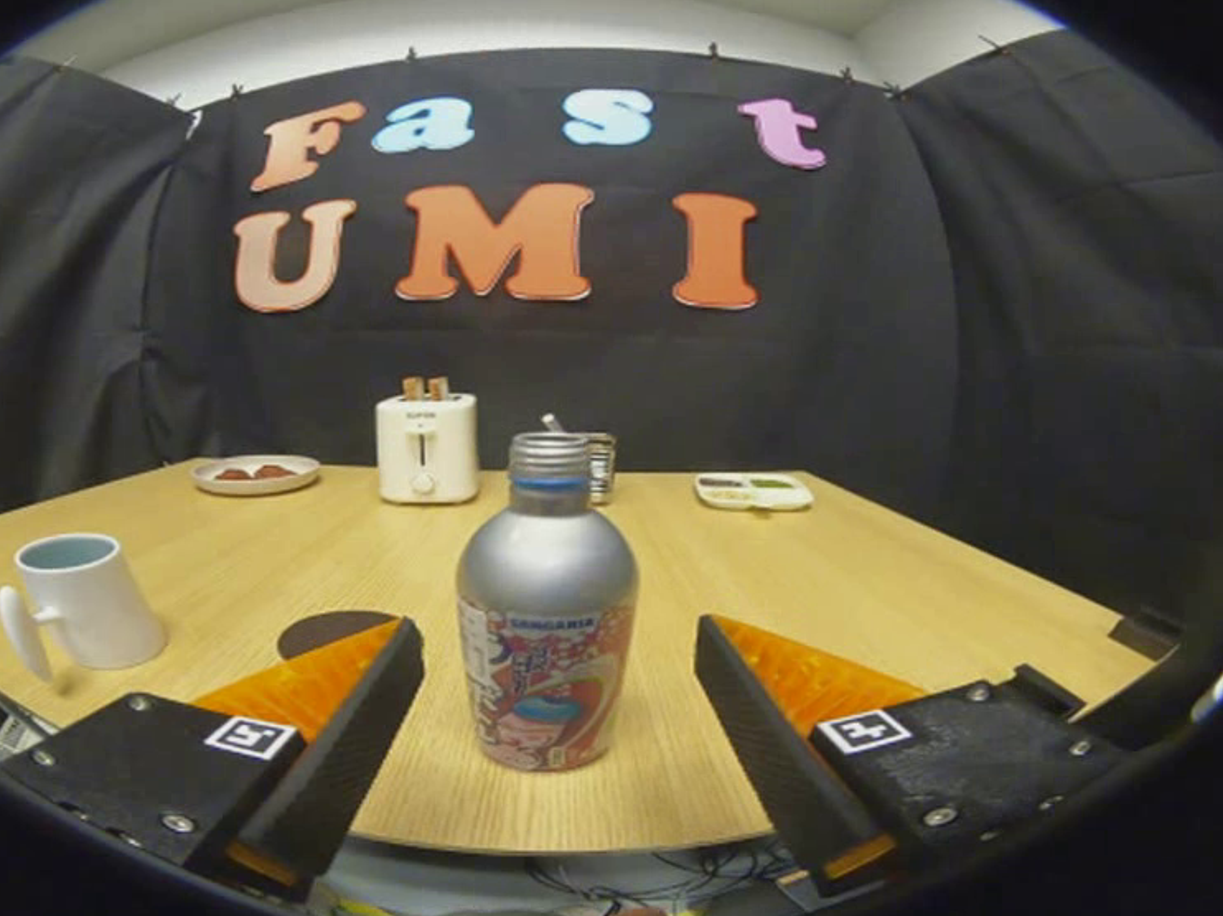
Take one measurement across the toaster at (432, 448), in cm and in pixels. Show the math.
Real size ≈ 14.0 cm
Edge pixels: (378, 451), (475, 446)
Apparent size = √((475 - 378)² + (451 - 446)²) = 97 px
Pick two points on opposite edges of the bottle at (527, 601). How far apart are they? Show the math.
Real size ≈ 6.8 cm
Edge pixels: (457, 601), (637, 601)
Apparent size = 637 - 457 = 180 px
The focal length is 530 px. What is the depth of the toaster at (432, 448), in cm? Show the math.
Distance = focal length · real size / apparent size = 530 · 14.0 / 97 = 76.5 cm
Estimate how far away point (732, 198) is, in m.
0.938
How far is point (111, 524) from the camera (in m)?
0.503
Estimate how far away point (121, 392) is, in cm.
96.8
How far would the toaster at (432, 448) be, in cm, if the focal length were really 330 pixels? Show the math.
Distance = focal length · real size / apparent size = 330 · 14.0 / 97 = 47.6 cm
